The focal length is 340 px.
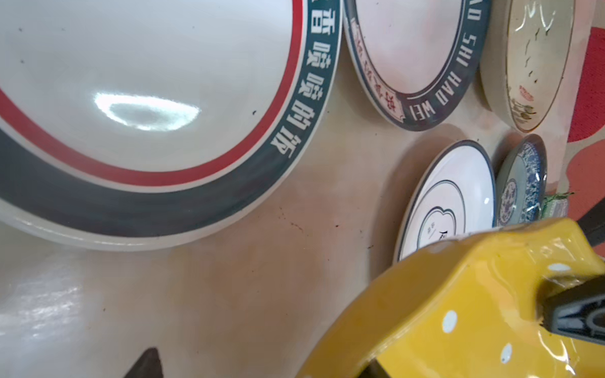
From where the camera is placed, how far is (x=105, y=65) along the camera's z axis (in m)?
0.115

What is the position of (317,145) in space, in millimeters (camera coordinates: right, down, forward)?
(7, -25, 208)

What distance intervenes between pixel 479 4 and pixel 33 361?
13.99 inches

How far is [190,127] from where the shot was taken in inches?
5.74

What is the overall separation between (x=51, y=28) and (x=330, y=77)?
0.125 m

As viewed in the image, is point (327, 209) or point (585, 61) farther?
point (585, 61)

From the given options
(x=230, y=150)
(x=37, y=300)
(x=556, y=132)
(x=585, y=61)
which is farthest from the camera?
(x=585, y=61)

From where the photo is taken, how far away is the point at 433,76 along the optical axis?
273 mm

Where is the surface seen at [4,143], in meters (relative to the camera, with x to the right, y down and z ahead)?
(-0.094, -0.013, 0.094)

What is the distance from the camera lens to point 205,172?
5.90 inches

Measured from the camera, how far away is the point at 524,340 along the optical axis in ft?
0.546

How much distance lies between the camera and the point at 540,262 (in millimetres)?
153

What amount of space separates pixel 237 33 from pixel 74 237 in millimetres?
107

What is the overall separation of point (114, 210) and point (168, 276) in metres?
0.047

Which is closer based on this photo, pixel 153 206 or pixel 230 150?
pixel 153 206

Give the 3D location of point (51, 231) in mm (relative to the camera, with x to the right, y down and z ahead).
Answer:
(-84, 13, 103)

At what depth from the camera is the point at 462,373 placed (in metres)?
0.149

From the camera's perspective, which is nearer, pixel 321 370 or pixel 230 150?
pixel 321 370

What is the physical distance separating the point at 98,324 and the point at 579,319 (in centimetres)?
19.4

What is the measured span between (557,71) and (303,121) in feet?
1.220

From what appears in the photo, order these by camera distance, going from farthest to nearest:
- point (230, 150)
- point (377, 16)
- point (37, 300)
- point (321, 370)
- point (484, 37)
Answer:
point (484, 37), point (377, 16), point (230, 150), point (37, 300), point (321, 370)

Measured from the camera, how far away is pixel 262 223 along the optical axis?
0.189 m

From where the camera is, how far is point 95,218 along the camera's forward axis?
115 millimetres
